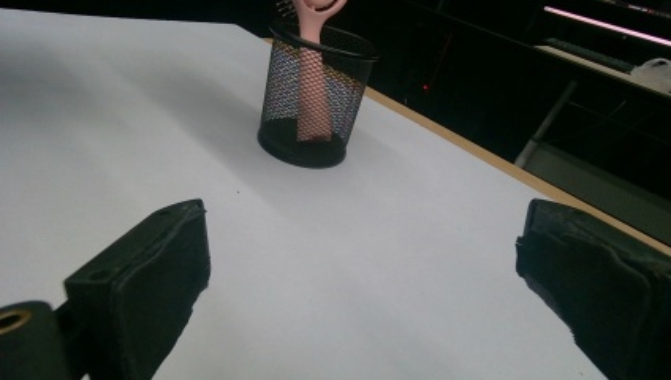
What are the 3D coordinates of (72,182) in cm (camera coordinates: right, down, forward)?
(-16.1, -0.4, 20.9)

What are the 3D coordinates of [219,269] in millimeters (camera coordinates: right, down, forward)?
(-62, 43, 185)

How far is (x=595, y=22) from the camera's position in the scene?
126.8 cm

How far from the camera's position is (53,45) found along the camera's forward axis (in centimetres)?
35.9

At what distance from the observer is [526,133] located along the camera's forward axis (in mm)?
1541

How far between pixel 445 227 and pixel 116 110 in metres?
0.29

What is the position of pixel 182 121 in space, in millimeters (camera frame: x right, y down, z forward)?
(-134, -61, 302)

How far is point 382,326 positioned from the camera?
0.596ft

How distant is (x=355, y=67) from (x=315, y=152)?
0.248ft

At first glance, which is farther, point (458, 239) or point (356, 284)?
point (458, 239)

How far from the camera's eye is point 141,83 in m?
0.34

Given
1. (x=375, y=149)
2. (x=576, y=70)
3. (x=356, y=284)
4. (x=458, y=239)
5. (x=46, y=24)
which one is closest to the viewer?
(x=356, y=284)

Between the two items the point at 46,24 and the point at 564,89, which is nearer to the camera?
the point at 46,24

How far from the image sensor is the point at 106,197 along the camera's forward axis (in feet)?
0.68

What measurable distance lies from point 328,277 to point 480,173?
0.25 m

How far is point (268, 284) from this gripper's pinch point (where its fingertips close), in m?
0.10

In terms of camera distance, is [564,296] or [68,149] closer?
[564,296]

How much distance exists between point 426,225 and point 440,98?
5.663 ft

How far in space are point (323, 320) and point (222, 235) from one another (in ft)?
0.26

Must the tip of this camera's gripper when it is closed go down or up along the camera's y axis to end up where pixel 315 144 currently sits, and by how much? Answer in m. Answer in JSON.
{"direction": "up", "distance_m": 0.044}

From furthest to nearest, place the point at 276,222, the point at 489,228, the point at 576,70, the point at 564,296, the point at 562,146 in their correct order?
the point at 562,146, the point at 576,70, the point at 489,228, the point at 276,222, the point at 564,296

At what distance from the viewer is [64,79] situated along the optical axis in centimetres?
30.8

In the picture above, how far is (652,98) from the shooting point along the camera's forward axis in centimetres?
84.2

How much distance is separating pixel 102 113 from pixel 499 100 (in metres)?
1.64

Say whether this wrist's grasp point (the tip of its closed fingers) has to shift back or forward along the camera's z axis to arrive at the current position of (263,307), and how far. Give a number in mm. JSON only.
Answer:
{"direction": "forward", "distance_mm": 61}

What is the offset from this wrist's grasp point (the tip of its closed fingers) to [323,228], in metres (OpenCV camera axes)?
(-0.016, 0.020, 0.121)

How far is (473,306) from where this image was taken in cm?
21.1
